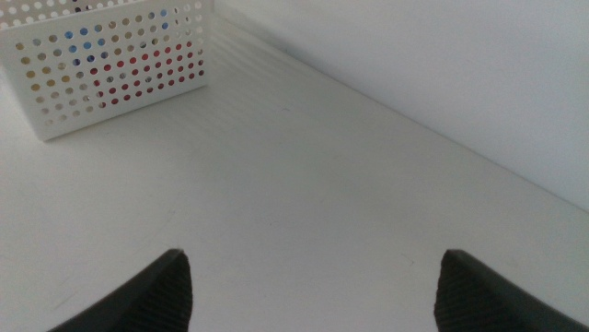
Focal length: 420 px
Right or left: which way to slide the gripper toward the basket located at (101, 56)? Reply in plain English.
I'd say left.
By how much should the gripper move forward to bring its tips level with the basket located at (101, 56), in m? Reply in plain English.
The basket located at (101, 56) is 0.379 metres ahead.
